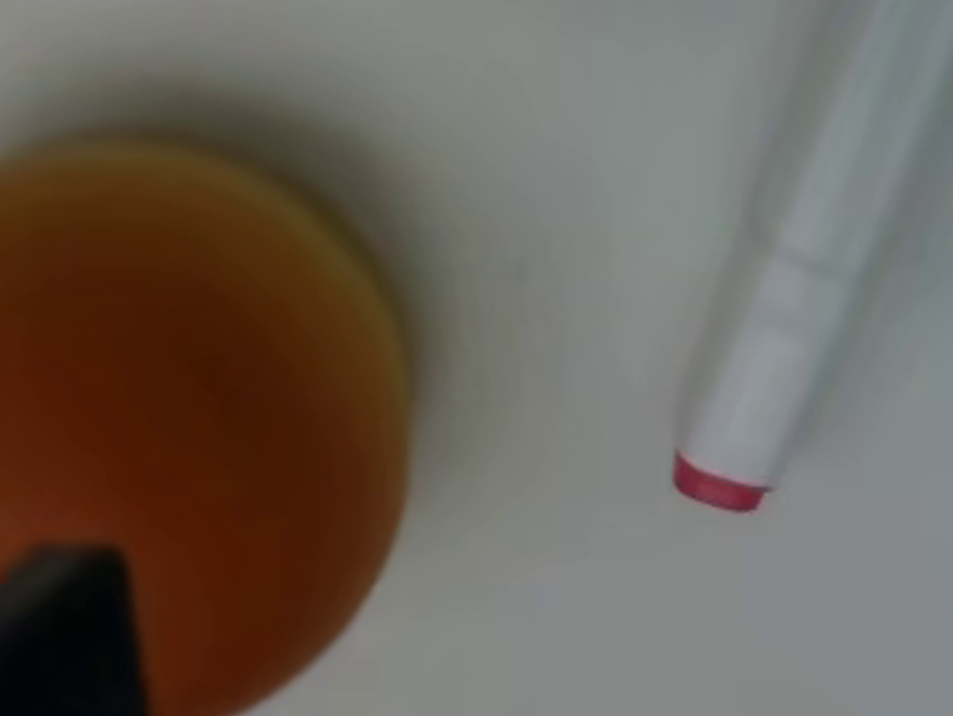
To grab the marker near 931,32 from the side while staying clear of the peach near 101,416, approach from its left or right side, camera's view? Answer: Right.
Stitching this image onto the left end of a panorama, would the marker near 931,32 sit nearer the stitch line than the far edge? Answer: Yes.
